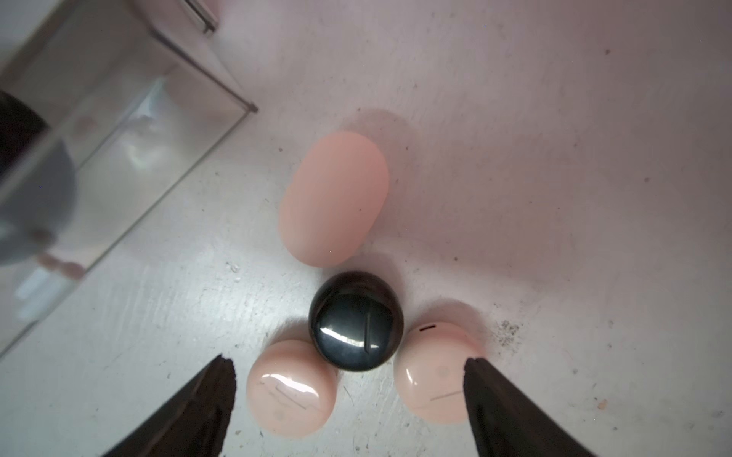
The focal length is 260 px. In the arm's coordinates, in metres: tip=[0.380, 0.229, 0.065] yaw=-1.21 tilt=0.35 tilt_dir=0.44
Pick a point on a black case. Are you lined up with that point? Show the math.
Black case: pixel (356, 321)
Where the gripper would land: (358, 327)
Gap right in the picture ~ -0.001 m
Gap up in the picture ~ 0.003 m
Picture right, in the arm's axes = (cos(yaw), sin(yaw)) = (cos(-1.21), sin(-1.21)) = (0.353, -0.936)
Picture up, in the arm's axes = (-sin(yaw), cos(yaw)) = (0.936, 0.353)
Move = gap right * picture right + gap up * picture up = -0.001 * (0.353, -0.936) + 0.003 * (0.936, 0.353) = (0.002, 0.002) m
Goal = tip + move = (0.380, 0.229) + (0.002, 0.002) = (0.382, 0.231) m
Distance to move = sqrt(0.002**2 + 0.002**2) = 0.003 m
Lined up (within 0.02 m)? 0.003 < 0.02, so yes
